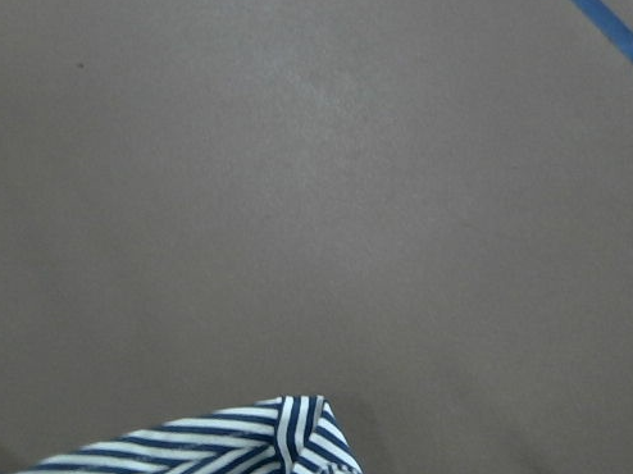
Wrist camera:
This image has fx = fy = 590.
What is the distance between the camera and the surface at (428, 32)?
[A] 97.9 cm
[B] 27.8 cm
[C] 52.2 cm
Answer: [B]
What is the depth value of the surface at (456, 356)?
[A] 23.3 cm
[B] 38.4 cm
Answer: [A]
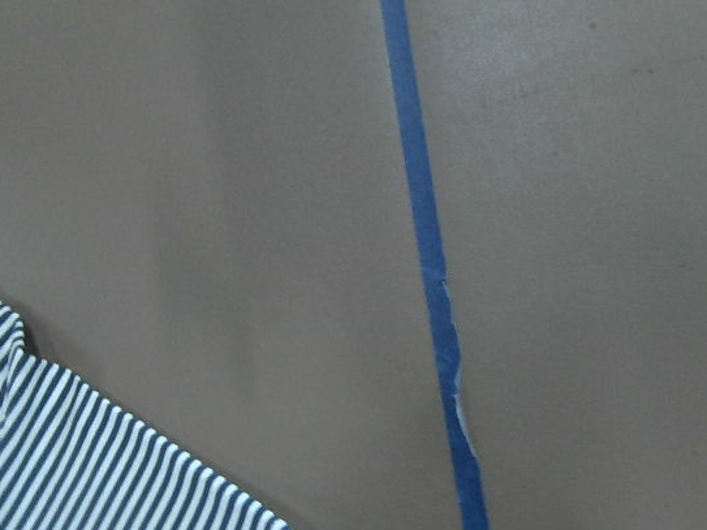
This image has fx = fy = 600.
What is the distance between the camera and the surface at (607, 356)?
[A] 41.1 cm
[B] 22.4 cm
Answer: [B]
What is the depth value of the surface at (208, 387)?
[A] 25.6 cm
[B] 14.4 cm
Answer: [A]
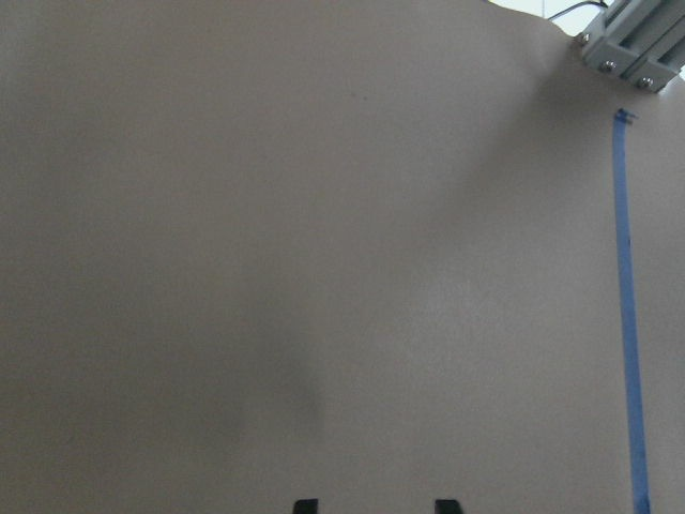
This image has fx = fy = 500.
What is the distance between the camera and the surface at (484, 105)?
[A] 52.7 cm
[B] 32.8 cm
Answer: [B]
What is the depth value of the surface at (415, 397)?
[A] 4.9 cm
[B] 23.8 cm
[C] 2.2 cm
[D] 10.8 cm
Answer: [B]
